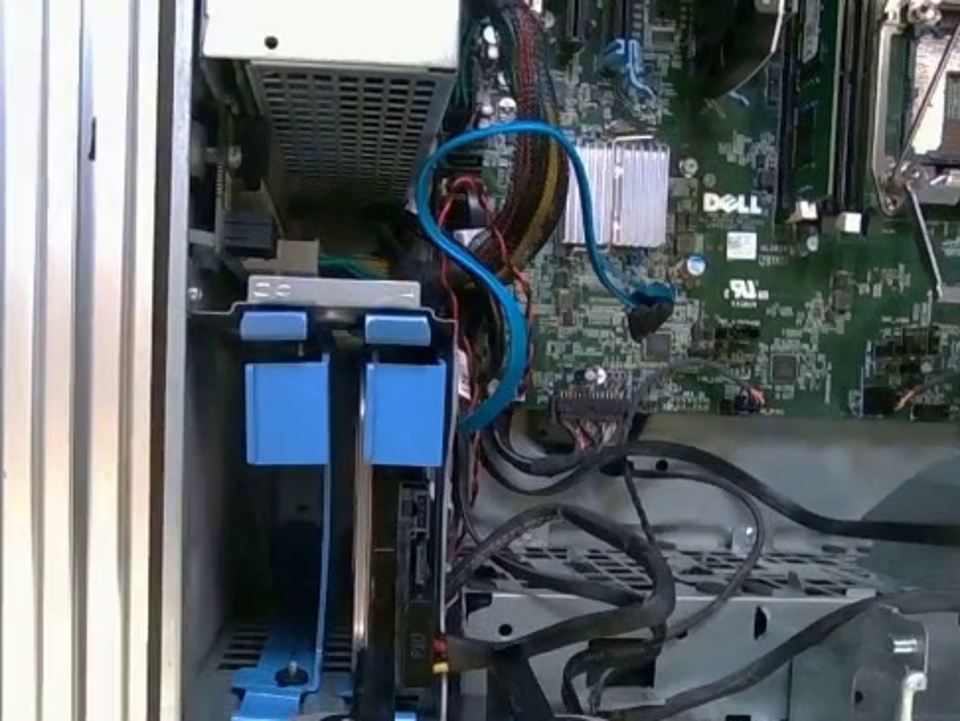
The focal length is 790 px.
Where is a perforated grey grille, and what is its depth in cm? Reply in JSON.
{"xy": [354, 133], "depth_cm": 23.6}
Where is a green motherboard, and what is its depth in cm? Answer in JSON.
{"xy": [824, 311], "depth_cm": 34.7}
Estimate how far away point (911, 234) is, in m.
0.347
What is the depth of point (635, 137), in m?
0.330
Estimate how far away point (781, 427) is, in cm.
36.1
